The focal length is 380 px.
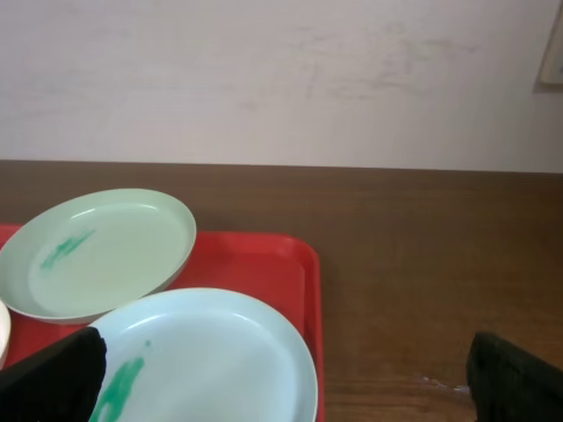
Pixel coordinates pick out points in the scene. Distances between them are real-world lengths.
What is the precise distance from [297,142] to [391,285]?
305 millimetres

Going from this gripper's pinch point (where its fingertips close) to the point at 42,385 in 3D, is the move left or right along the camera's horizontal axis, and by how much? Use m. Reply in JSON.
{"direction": "left", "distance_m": 0.046}

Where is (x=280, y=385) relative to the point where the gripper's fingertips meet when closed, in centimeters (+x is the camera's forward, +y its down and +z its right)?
(17.2, 8.8, -0.1)

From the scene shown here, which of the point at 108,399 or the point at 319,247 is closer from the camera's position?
the point at 108,399

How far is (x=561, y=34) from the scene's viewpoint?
1.636 ft

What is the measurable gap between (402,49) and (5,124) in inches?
24.77

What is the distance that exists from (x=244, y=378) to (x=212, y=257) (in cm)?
15.4

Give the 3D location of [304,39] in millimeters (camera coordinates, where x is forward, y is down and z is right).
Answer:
(527, -239, 32)

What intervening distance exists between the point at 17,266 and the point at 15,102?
0.360 m

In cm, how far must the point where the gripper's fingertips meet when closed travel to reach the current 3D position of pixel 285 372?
19.8

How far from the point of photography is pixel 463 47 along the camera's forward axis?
1.706 feet

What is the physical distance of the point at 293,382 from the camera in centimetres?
26.6

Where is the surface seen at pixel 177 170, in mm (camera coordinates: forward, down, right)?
(604, -64, -164)

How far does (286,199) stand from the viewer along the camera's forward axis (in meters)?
0.521

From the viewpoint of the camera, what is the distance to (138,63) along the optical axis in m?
0.555

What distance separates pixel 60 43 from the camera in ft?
1.795

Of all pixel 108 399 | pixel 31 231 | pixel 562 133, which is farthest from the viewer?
pixel 562 133

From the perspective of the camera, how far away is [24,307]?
1.059 feet

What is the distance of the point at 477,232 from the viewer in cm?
44.7

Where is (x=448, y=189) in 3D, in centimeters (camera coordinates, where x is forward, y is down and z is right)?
(54.6, -3.1, 24.2)

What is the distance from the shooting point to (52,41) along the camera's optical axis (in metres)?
0.546

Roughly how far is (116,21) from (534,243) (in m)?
0.608

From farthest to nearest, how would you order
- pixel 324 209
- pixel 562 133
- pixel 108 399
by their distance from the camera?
1. pixel 562 133
2. pixel 324 209
3. pixel 108 399

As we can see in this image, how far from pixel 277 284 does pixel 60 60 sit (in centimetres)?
47.6

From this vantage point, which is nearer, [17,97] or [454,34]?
[454,34]

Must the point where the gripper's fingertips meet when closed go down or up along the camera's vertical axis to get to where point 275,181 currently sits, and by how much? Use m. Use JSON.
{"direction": "up", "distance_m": 0.079}

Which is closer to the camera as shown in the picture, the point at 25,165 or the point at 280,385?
the point at 280,385
